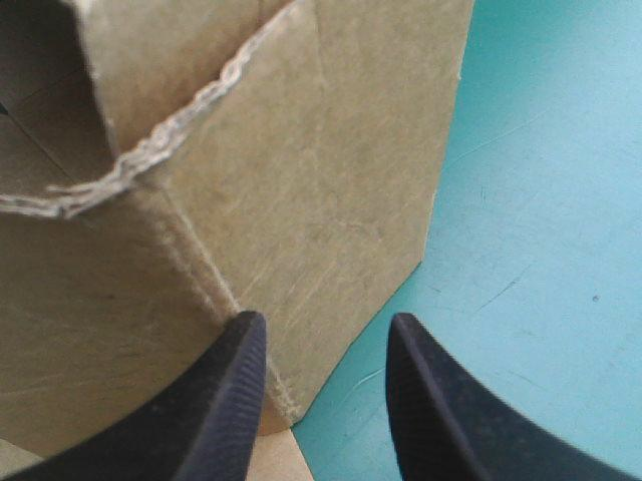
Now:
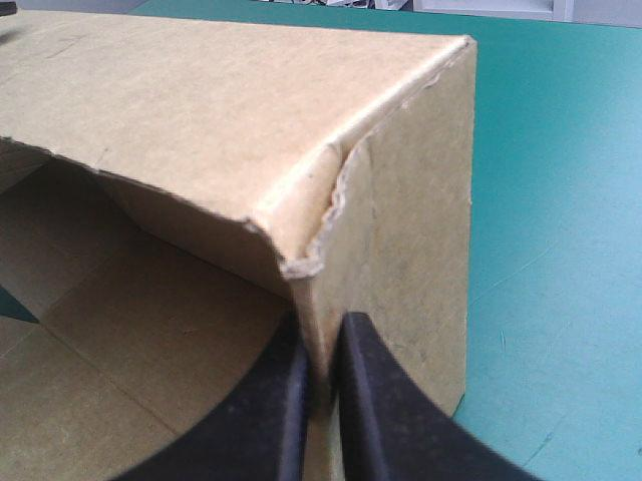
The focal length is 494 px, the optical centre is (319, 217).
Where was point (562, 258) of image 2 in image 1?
[552, 124]
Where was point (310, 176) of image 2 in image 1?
moved
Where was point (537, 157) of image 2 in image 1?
[542, 23]
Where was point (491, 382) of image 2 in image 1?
[466, 231]
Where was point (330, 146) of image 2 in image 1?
out of view
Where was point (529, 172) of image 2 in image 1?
[532, 38]
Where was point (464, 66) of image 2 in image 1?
out of view
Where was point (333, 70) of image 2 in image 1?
out of view
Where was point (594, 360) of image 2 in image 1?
[567, 219]
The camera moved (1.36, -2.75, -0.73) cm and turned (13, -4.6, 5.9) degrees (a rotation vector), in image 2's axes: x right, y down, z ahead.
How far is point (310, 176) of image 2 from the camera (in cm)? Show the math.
In image 1: it moved, so can't triangulate
Estimated depth ~ 9.5 cm
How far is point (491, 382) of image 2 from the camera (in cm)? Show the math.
In image 1: (466, 231)
Lens distortion: small
With the camera's turn undone = (466, 231) rotated by (-13, 4.6, -5.9) degrees = (522, 329)
Parallax in y = 329 - 382 = -53 px
Pixels from centre = 329 - 217 = 112 px
Depth = (focal length * move down - pixels from centre * move ahead) / parallax = (494 * (-2.75) - 112 * (-0.73)) / (-53) = (-1358.5 - (-81.76)) / (-53) = -1276.74 / (-53) = 24.1 cm
